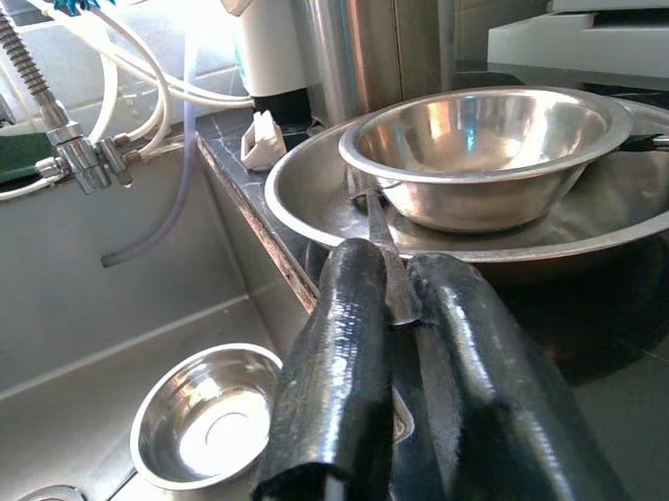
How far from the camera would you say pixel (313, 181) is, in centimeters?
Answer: about 21.8 cm
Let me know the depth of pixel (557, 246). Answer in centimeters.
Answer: about 12.1 cm
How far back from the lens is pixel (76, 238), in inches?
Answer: about 16.6 in
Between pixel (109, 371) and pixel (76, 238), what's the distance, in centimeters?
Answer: about 15.7 cm
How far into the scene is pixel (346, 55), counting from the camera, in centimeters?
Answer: about 27.8 cm
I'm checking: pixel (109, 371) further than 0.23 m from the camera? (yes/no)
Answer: yes
